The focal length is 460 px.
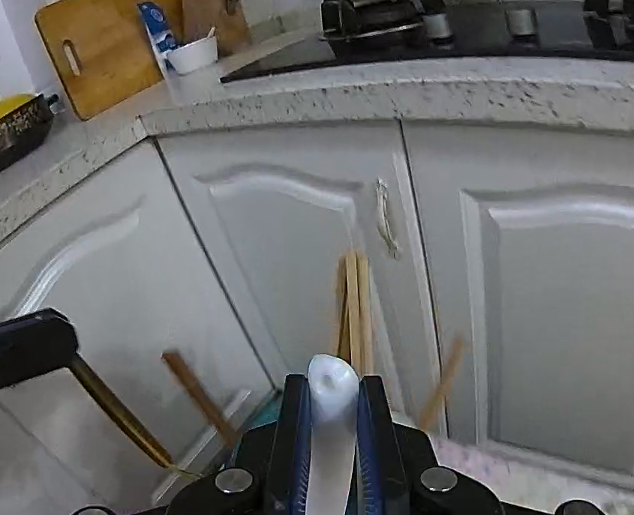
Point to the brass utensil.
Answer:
(128,420)

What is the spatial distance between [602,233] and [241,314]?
2.341ft

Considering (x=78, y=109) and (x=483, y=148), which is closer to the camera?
(x=483, y=148)

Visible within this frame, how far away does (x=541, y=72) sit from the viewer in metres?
0.348

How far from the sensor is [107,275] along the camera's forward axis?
70.3 cm

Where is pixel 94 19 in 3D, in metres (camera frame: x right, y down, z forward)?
(-0.485, -0.524, 0.830)

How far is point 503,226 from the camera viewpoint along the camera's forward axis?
0.470 metres

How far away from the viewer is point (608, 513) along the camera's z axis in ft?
0.869

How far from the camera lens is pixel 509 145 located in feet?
1.335

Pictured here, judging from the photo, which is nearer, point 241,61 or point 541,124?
point 541,124

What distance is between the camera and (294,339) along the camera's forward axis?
2.915 feet

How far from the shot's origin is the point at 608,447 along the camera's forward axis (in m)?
0.566

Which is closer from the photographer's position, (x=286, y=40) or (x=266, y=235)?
(x=266, y=235)

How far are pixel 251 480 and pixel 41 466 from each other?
2.531ft

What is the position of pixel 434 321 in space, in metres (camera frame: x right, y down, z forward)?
(0.164, 0.089, 0.628)

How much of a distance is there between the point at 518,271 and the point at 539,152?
153mm

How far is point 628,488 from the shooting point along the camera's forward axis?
582mm

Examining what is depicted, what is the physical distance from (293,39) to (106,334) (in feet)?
2.210
